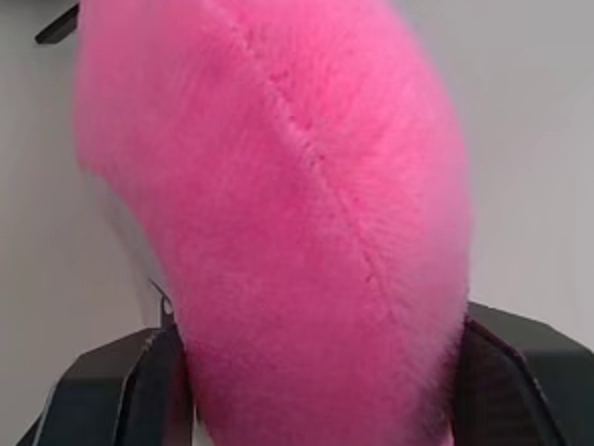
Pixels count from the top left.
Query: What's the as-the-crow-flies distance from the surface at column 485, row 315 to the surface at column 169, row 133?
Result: The direct distance between the surface at column 485, row 315 and the surface at column 169, row 133 works out to 3.9 cm.
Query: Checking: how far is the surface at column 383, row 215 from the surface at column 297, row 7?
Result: The real-world distance between the surface at column 383, row 215 and the surface at column 297, row 7 is approximately 2.4 cm.
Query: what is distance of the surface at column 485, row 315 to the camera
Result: The z-distance from the camera to the surface at column 485, row 315 is 8.6 cm.
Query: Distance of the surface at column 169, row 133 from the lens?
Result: The camera sees the surface at column 169, row 133 at a depth of 8.4 cm.
